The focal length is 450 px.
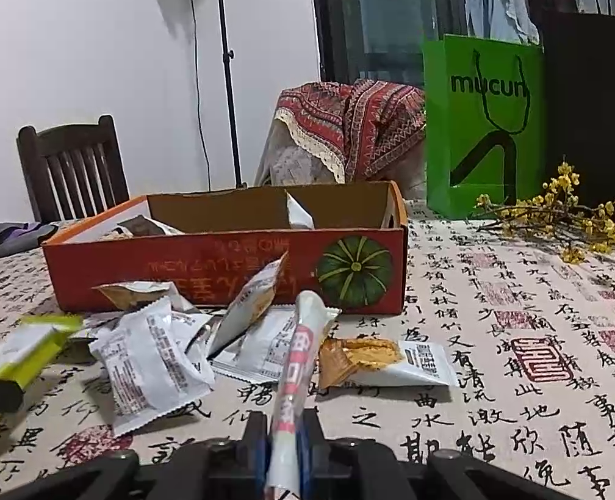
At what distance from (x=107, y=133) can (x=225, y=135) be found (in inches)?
26.82

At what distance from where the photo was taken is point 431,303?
14.59 inches

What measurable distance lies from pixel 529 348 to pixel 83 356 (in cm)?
33.2

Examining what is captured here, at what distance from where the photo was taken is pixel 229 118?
6.051 ft

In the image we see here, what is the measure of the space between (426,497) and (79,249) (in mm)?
374

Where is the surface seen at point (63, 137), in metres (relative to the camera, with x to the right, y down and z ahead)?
(-0.644, -0.325, 1.073)

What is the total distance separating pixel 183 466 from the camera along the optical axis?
0.252ft

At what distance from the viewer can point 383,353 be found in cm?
27.2

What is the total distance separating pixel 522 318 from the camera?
0.33 meters

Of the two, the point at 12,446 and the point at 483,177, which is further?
the point at 483,177

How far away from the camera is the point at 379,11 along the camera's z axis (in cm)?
194.9

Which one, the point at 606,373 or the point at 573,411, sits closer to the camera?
the point at 573,411

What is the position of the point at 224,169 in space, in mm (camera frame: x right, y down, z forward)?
(-354, -355, 1937)

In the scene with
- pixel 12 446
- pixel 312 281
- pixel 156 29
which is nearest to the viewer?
pixel 12 446

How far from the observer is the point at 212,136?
189.5 centimetres

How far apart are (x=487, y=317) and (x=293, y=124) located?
106.0cm

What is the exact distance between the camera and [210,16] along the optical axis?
174.4 cm

